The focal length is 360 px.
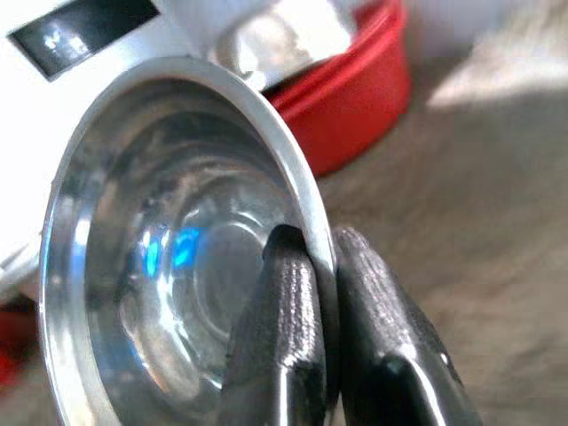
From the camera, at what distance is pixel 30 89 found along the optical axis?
2.145ft

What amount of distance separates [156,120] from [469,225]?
0.636ft

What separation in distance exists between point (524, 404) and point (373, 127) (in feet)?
0.95

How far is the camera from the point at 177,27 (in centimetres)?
79.7

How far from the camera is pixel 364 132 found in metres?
0.38

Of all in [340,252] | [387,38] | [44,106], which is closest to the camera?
[340,252]

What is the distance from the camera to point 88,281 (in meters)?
0.16

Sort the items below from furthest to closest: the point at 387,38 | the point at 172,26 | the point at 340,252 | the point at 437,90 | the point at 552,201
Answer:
1. the point at 172,26
2. the point at 437,90
3. the point at 387,38
4. the point at 552,201
5. the point at 340,252

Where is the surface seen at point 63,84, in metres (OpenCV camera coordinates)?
(-0.417, -0.238, 0.681)

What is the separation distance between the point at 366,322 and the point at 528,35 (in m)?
0.42

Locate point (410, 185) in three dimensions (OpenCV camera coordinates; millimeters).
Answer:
(106, -20, 301)

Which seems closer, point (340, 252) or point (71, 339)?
point (340, 252)

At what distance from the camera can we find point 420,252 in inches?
9.24

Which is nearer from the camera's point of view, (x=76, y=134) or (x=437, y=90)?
(x=76, y=134)

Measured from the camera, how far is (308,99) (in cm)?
33.6

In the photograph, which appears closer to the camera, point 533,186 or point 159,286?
point 159,286

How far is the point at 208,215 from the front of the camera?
0.503 feet

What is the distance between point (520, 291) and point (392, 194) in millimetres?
143

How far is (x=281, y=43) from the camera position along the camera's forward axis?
367 mm

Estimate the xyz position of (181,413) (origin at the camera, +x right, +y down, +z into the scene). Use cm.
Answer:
(-4.0, 7.9, 14.0)

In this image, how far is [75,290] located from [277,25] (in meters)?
0.32

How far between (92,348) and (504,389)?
173 millimetres

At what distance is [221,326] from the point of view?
0.470ft
